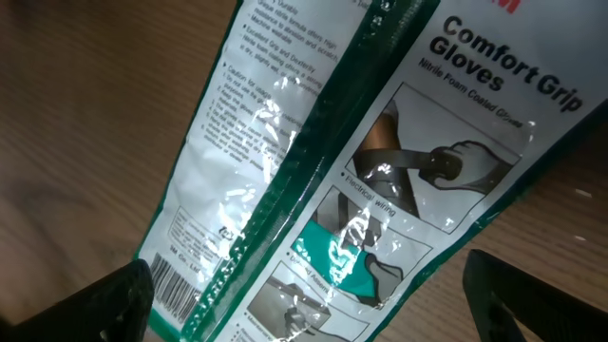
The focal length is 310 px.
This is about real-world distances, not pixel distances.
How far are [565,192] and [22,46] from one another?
0.304 meters

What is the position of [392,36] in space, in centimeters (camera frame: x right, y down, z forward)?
(3.2, -4.7, 10.7)

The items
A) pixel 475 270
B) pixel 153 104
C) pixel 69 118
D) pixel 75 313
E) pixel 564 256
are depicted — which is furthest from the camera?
pixel 69 118

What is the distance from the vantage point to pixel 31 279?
263 millimetres

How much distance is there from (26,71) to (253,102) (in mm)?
178

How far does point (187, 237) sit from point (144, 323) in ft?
0.265

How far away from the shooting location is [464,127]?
0.348 feet

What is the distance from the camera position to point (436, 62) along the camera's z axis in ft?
0.339

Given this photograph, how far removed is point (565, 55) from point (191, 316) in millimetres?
210

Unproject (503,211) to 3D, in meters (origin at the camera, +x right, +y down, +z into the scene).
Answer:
(0.081, 0.017, 0.122)

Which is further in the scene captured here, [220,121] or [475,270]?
[220,121]

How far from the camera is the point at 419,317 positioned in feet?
0.481

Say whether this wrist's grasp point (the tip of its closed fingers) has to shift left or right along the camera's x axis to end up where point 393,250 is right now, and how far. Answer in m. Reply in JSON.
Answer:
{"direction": "right", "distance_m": 0.038}

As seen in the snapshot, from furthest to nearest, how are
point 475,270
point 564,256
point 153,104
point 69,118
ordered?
point 69,118 → point 153,104 → point 564,256 → point 475,270

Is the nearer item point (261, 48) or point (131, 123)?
point (261, 48)

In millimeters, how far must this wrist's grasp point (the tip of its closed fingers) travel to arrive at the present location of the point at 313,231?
43

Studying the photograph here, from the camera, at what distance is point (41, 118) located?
208 millimetres

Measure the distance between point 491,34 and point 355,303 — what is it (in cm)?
11.7

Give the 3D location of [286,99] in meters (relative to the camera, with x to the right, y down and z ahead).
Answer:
(-0.006, -0.030, 0.130)

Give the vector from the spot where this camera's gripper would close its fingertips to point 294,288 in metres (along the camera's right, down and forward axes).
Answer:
(-0.003, 0.022, 0.053)

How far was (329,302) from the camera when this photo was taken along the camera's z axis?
0.466ft

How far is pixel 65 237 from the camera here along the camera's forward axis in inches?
9.10

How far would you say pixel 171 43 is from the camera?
0.158 m

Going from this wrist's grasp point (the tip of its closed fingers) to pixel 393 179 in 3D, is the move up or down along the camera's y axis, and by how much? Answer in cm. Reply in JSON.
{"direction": "up", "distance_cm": 3.1}

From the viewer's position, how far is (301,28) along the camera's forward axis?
12.0 cm

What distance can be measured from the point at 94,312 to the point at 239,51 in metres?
0.107

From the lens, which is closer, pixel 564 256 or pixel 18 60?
pixel 564 256
